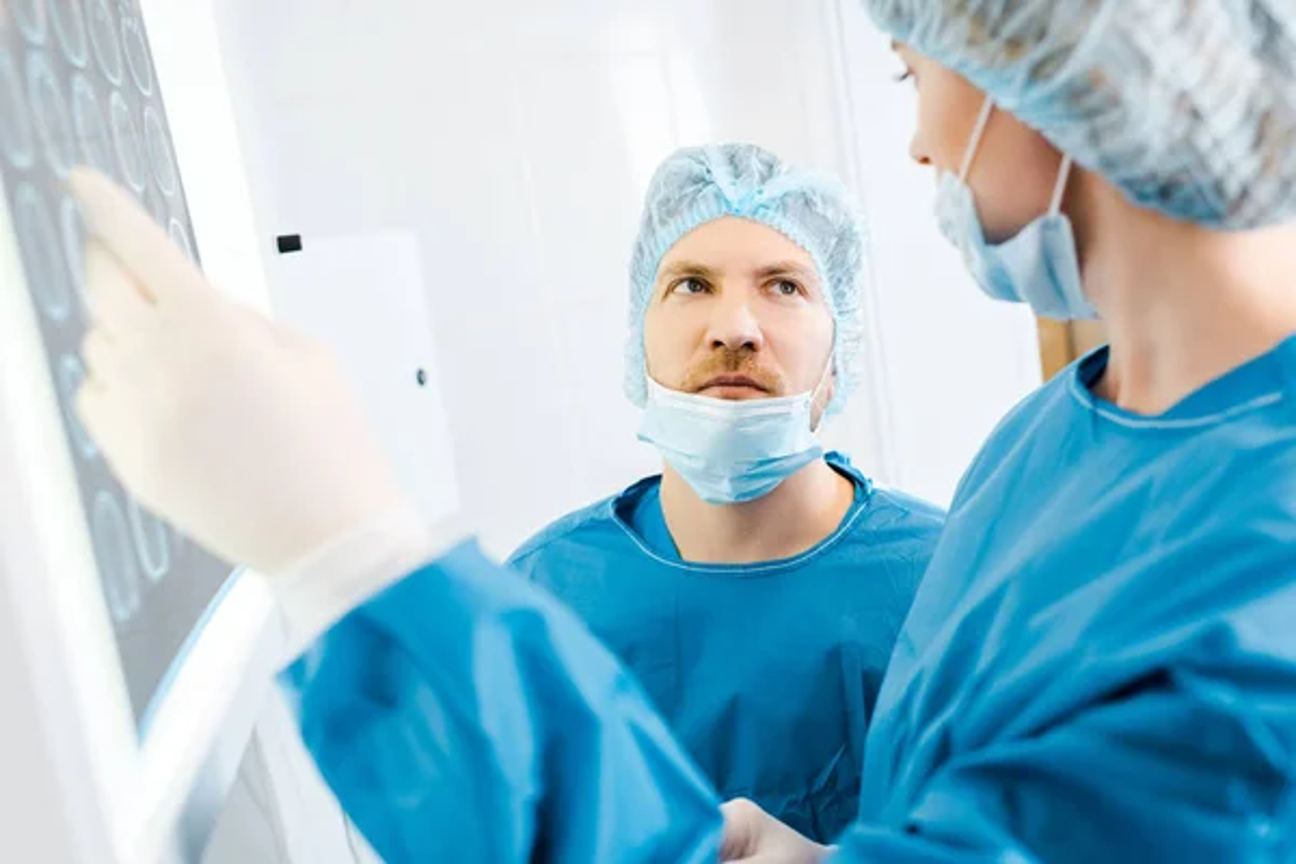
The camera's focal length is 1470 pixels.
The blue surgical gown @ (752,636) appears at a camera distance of 112 centimeters.
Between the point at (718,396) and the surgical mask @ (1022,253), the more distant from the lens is the point at (718,396).
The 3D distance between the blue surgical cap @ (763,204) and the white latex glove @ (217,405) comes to 62 centimeters.
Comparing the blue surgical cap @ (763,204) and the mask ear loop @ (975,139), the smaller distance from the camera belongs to the mask ear loop.
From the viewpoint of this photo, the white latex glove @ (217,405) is 66 centimeters away.
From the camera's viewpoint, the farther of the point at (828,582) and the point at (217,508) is the point at (828,582).
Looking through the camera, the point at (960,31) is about 73 centimeters away.
